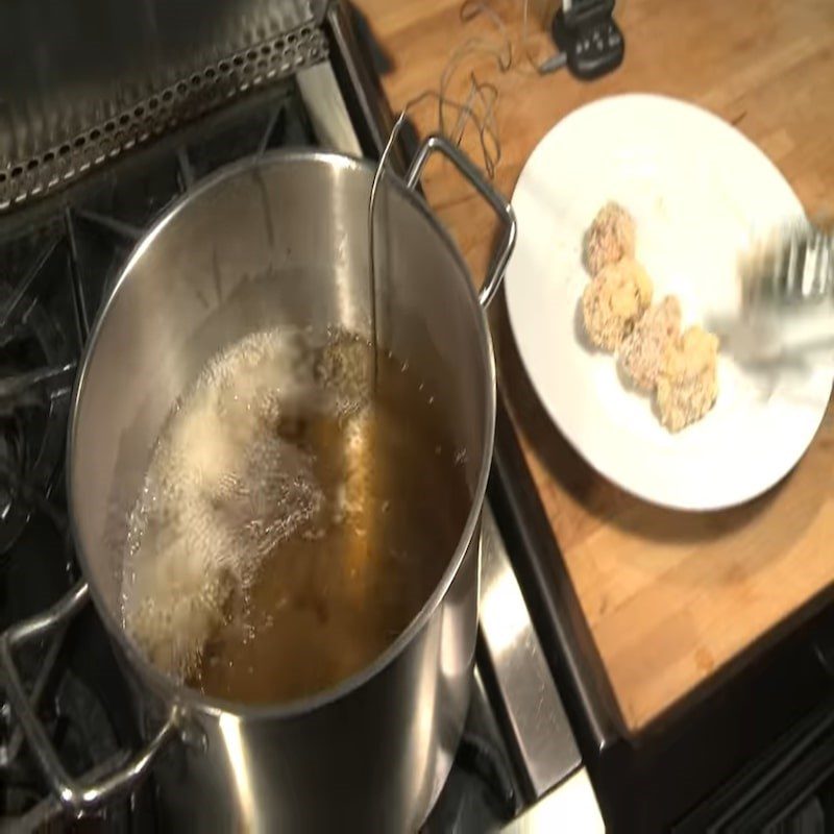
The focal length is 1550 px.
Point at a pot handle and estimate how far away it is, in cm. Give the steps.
Pixel: (481, 190)
Opposite edges: (433, 133), (506, 267)
Size in the image = √((506 - 433)² + (267 - 133)²) = 153 px
Actual size ≈ 7.7 cm
Depth = focal length × actual size / size in the image = 1550 × 7.7 / 153 = 78.0 cm
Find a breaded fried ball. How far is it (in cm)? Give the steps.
Pixel: (688, 378)
Opposite edges: (673, 431), (702, 328)
Size in the image = √((702 - 673)² + (431 - 328)²) = 107 px
Actual size ≈ 6.5 cm
Depth = focal length × actual size / size in the image = 1550 × 6.5 / 107 = 94.2 cm
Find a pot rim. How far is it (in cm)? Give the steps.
Pixel: (473, 512)
Opposite edges: (256, 716), (319, 153)
Size in the image = √((319 - 256)² + (716 - 153)²) = 567 px
Actual size ≈ 24.2 cm
Depth = focal length × actual size / size in the image = 1550 × 24.2 / 567 = 66.2 cm
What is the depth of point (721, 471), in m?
0.938
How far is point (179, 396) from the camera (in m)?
0.878
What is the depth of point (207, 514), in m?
0.839
